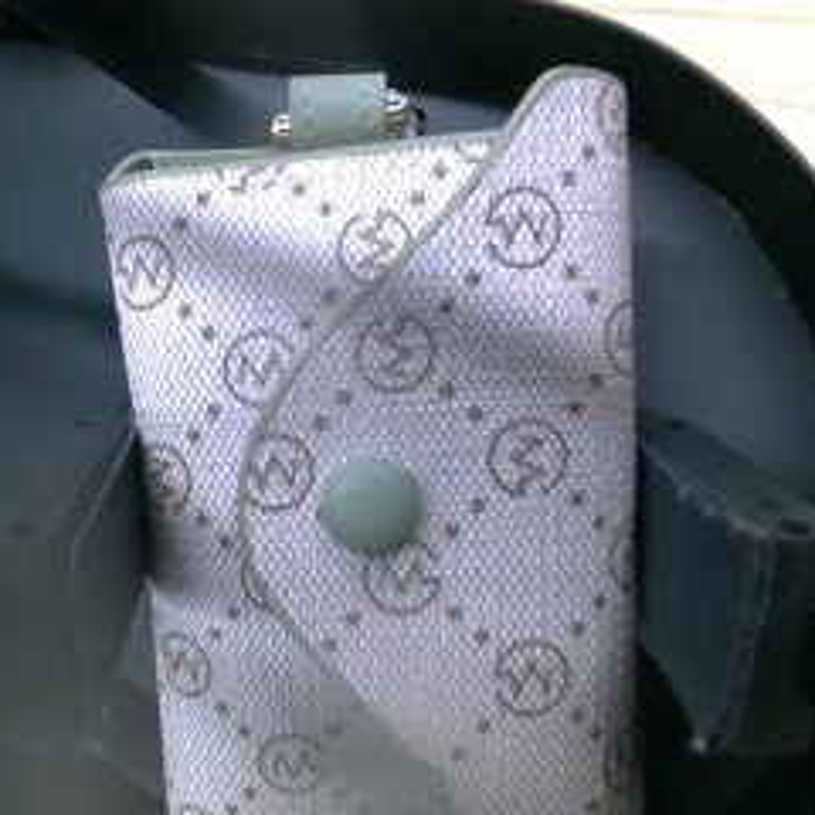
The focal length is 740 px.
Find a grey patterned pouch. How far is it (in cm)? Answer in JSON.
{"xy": [402, 494], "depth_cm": 7.8}
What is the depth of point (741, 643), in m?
0.068
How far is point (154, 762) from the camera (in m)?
0.146
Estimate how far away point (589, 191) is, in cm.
7.5
